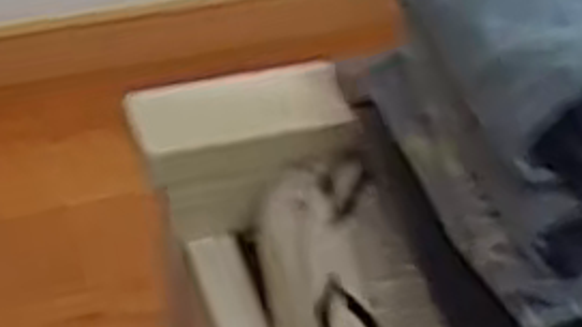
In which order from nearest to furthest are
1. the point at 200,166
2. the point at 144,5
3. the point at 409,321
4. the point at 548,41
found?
the point at 548,41, the point at 409,321, the point at 200,166, the point at 144,5

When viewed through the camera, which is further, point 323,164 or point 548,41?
point 323,164

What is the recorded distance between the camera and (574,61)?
0.540m

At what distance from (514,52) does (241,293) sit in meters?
0.242

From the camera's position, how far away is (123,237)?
4.431 feet

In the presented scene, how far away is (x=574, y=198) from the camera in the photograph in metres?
0.550

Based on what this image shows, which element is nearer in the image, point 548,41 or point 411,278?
point 548,41

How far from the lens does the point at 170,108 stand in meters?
0.741

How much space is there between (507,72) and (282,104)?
0.214 metres

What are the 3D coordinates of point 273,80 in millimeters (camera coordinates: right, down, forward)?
(-10, -48, 766)

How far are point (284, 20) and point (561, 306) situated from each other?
1030 millimetres

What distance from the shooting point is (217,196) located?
73.2 centimetres

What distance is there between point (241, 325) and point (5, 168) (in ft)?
2.472

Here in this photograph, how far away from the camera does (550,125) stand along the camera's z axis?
21.05 inches

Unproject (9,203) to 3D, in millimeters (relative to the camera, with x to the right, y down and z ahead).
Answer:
(-294, 41, 1390)

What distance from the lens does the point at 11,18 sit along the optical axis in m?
1.443

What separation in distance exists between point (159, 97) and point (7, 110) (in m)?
0.721

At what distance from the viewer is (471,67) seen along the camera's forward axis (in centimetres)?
57.5

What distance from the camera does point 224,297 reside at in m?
0.737

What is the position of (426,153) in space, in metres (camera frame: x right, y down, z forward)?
(0.067, -0.005, 0.660)

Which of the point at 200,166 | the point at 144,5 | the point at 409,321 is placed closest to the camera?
the point at 409,321

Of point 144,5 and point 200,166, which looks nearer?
point 200,166

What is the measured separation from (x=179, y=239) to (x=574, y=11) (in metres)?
0.265
